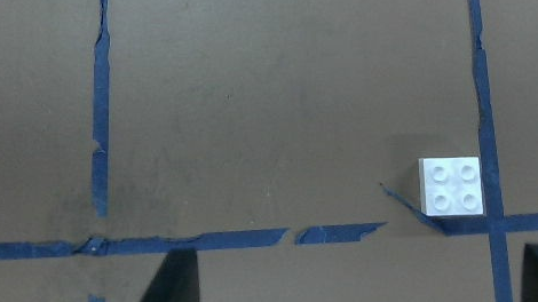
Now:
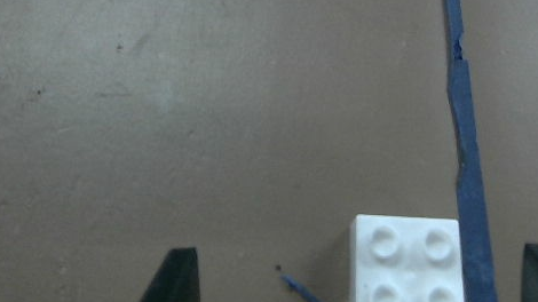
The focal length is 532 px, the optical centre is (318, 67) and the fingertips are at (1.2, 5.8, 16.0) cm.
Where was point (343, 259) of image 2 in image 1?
[415, 177]
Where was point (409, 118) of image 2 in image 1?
[448, 92]
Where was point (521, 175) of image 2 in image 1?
[518, 122]
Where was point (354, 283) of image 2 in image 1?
[424, 193]
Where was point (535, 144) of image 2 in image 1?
[527, 102]
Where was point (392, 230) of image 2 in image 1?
[443, 167]
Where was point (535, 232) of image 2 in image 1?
[525, 155]
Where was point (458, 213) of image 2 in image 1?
[479, 147]
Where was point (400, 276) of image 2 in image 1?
[448, 189]
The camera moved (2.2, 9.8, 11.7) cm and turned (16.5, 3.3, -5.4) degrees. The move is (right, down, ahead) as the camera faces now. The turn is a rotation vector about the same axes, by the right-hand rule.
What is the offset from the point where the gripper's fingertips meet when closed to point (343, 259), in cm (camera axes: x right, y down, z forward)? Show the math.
Match in image 1: (415, 177)
Lens distortion: small
With the camera's turn undone = (415, 177) rotated by (-16.5, -3.3, 5.4) degrees = (373, 359)
Shift in y = 359 - 259 = 100 px
Pixels from centre = 359 - 67 = 292 px
Depth = (focal length · move down - pixels from centre · move ahead) / shift = (532 · 9.8 - 292 · 11.7) / 100 = (5213.6 - 3416.4) / 100 = 1797.2 / 100 = 18.0 cm
Right of the camera = (x - centre x) · depth / focal length = (343 - 318) · 18.0 / 532 = 0.8 cm
Down from the camera = (y - centre y) · depth / focal length = (259 - 67) · 18.0 / 532 = 6.5 cm
From the fingertips = (right, down, depth) - fingertips = (0.8, 6.5, 18.0) - (1.2, 5.8, 16.0) = (-0.4, 0.7, 2.0) cm
Between the fingers? no
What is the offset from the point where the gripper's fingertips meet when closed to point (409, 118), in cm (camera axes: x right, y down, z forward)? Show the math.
Match in image 1: (448, 92)
Lens distortion: small
With the camera's turn undone = (448, 92) rotated by (-16.5, -3.3, 5.4) degrees = (412, 262)
Shift in y = 262 - 118 = 144 px
Pixels from centre = 262 - 67 = 195 px
Depth = (focal length · move down - pixels from centre · move ahead) / shift = (532 · 9.8 - 195 · 11.7) / 144 = (5213.6 - 2281.5) / 144 = 2932.1 / 144 = 20.4 cm
Right of the camera = (x - centre x) · depth / focal length = (409 - 318) · 20.4 / 532 = 3.5 cm
Down from the camera = (y - centre y) · depth / focal length = (118 - 67) · 20.4 / 532 = 2.0 cm
From the fingertips = (right, down, depth) - fingertips = (3.5, 2.0, 20.4) - (1.2, 5.8, 16.0) = (2.3, -3.8, 4.4) cm
Between the fingers? no
